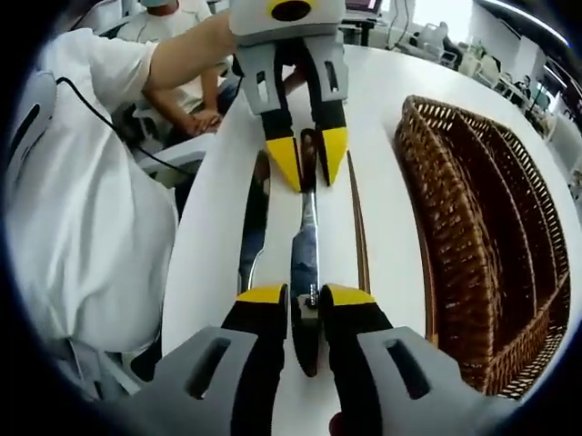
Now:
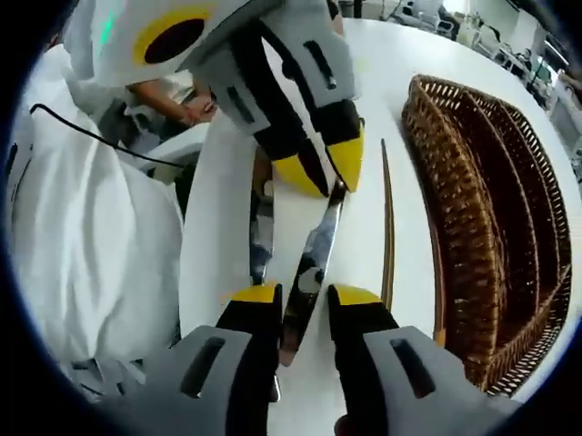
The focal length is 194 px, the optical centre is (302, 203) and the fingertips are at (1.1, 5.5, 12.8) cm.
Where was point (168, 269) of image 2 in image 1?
[157, 268]
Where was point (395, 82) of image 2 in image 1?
[391, 104]
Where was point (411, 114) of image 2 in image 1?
[403, 132]
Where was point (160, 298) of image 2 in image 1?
[145, 297]
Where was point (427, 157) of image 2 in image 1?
[417, 170]
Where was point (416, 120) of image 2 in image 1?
[408, 136]
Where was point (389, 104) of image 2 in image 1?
[384, 124]
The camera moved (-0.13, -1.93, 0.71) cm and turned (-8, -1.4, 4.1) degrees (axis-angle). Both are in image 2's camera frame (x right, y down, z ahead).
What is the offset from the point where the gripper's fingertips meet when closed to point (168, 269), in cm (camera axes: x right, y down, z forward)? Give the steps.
Same point in image 1: (157, 268)
Lens distortion: too large to triangulate
Depth by eye ≈ 21.6 cm
Right of the camera ≈ -19.1 cm
Down from the camera ≈ 9.5 cm
From the fingertips = (right, down, depth) - fingertips = (-19.1, 9.5, 21.6) - (1.1, 5.5, 12.8) = (-20.2, 4.0, 8.8) cm
Is that point where the fingertips would close? no
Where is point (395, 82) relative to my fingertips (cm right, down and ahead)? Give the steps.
Same point in image 1: (391, 104)
Lens distortion: too large to triangulate
Depth by eye ≈ 20.4 cm
Right of the camera ≈ 12.7 cm
Down from the camera ≈ -16.6 cm
From the fingertips = (right, down, depth) - fingertips = (12.7, -16.6, 20.4) - (1.1, 5.5, 12.8) = (11.6, -22.1, 7.6) cm
Is that point where the fingertips would close? no
